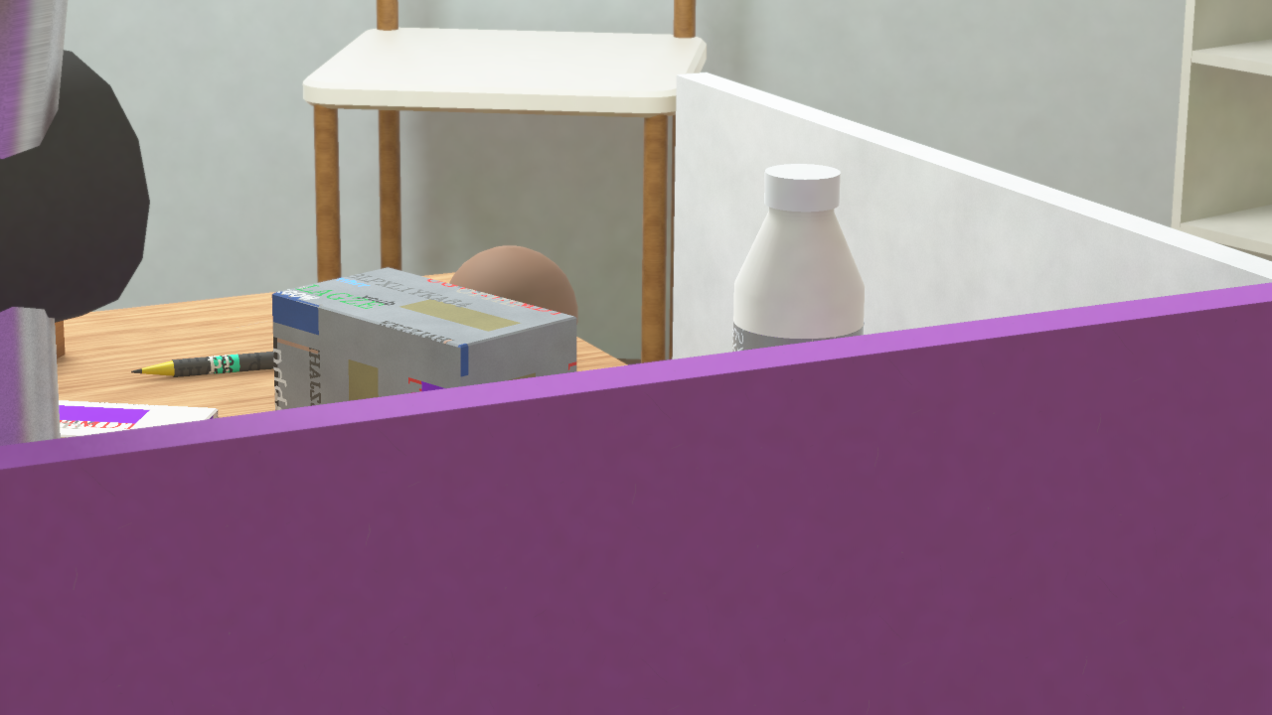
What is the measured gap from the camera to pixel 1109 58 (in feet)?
11.424

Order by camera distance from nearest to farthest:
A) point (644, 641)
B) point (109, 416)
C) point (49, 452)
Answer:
point (49, 452) < point (644, 641) < point (109, 416)

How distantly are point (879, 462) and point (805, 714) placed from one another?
0.084 metres

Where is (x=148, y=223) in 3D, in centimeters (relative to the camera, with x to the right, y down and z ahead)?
(-66.3, -18.2, 367.3)

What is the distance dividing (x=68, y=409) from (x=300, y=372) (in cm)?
10.8

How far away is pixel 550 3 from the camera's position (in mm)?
3536

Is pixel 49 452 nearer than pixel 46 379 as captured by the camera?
Yes

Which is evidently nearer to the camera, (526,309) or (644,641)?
(644,641)

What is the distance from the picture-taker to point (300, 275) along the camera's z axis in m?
3.671

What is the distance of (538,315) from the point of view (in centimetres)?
116.5

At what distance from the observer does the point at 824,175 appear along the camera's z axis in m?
1.067

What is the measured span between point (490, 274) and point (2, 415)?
46.8 cm

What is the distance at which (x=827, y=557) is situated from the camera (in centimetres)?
83.8

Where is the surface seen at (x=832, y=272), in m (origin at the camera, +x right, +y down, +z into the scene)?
(0.077, -0.034, 1.066)

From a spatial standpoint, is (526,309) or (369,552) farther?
(526,309)

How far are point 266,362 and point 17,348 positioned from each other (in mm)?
491

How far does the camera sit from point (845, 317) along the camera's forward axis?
3.508 feet

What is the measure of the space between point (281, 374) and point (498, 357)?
4.84 inches

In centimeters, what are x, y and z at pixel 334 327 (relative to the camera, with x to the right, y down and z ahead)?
(-13.1, -1.3, 117.2)

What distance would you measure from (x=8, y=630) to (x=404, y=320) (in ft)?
1.468

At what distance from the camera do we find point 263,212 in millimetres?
3652

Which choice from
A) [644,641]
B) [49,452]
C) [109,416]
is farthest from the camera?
[109,416]

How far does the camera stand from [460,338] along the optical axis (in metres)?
1.128
